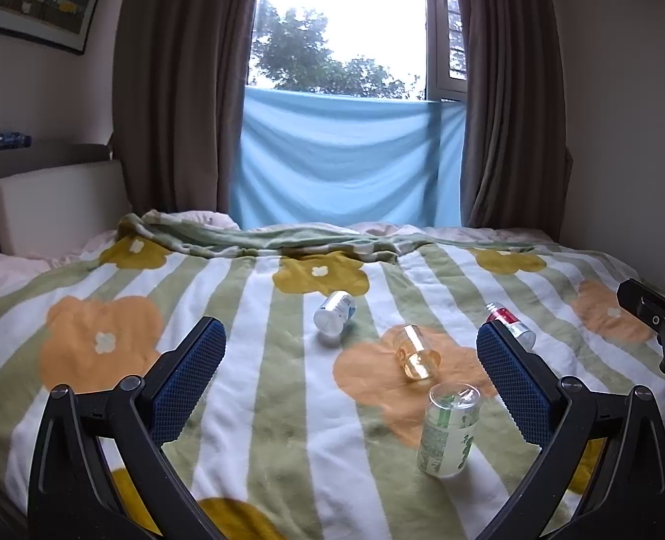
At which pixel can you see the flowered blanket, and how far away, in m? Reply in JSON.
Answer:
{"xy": [265, 423], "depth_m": 0.362}

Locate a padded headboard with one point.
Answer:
(56,199)

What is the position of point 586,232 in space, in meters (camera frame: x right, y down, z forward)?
(1.237, -0.149, 1.071)

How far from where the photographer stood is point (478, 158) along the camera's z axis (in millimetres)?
1181

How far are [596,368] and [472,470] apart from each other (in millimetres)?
345

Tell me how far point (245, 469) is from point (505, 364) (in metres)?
0.323

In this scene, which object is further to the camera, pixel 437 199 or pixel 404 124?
pixel 437 199

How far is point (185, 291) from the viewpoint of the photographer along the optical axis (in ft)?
2.063

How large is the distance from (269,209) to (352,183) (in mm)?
402

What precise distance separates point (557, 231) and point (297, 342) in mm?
1470

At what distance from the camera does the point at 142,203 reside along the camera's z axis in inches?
41.66

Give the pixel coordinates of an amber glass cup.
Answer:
[415, 352]

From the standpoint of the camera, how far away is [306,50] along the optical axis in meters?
1.108

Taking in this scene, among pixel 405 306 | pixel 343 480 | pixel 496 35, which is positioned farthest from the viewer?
pixel 496 35

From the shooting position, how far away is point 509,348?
0.087 meters

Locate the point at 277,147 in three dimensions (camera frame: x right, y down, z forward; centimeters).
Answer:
(-24.9, -53.5, 123.3)

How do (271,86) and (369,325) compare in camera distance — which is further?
(271,86)

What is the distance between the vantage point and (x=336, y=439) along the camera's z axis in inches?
13.30

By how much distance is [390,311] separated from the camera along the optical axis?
2.117 feet

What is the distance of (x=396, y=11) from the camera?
1069 millimetres
